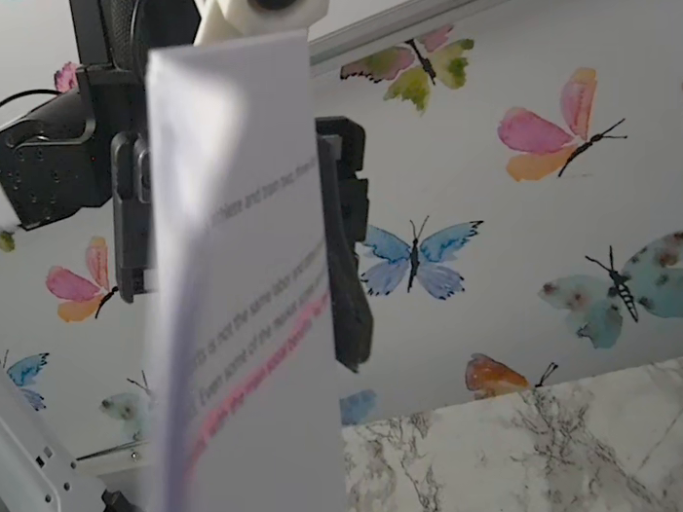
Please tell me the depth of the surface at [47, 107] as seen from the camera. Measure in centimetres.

Depth: 31.7cm.

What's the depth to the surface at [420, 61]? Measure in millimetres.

I'd estimate 716mm.

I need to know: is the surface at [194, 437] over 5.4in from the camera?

no

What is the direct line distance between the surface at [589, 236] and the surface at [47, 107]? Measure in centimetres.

It comes to 62.5cm.

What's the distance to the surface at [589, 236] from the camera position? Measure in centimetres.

Its depth is about 79.5cm.

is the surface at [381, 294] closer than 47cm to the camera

no

